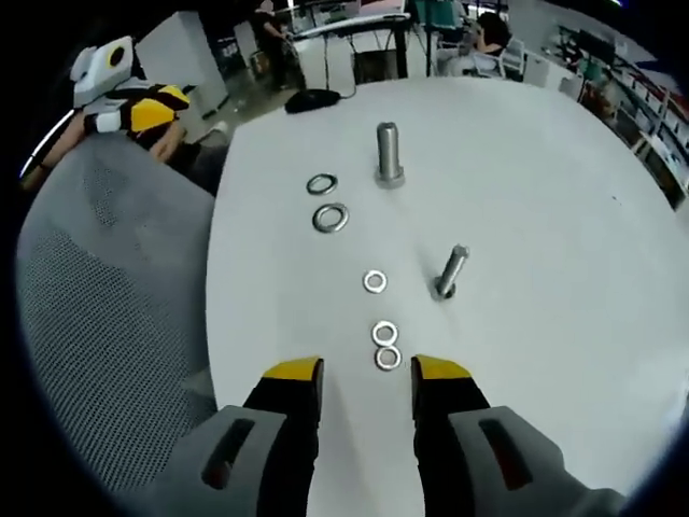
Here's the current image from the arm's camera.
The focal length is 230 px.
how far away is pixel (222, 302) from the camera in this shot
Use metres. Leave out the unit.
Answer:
0.187
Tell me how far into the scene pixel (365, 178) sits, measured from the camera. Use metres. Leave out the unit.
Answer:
0.240
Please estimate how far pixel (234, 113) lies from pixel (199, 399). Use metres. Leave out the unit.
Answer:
3.846
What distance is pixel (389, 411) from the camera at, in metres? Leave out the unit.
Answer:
0.129
